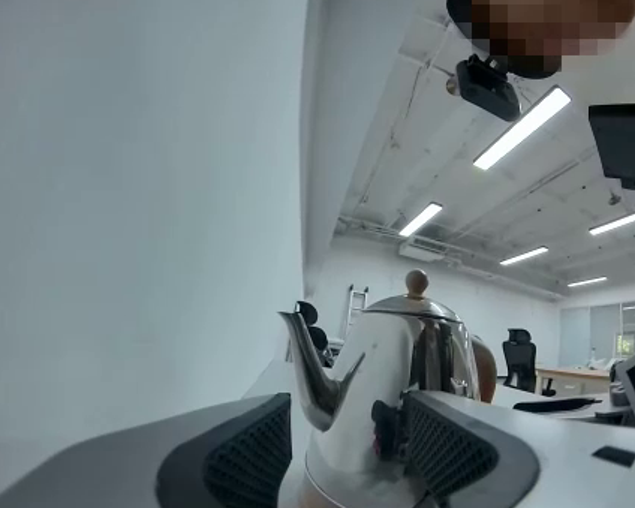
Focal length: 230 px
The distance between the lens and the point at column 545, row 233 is 3.38 metres.
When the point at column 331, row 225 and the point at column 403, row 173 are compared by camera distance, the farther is the point at column 403, row 173.
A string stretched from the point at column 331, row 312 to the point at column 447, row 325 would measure 4.58 metres.
